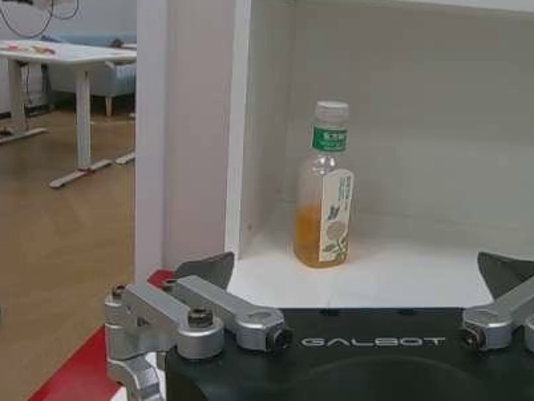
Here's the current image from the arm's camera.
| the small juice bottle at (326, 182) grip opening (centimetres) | 6.9 |
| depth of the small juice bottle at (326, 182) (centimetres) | 62.2 |
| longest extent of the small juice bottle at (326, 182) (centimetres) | 20.6 |
